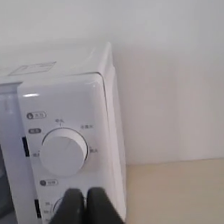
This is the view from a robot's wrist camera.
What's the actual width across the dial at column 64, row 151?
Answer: About 44mm.
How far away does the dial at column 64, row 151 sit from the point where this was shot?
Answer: About 335mm.
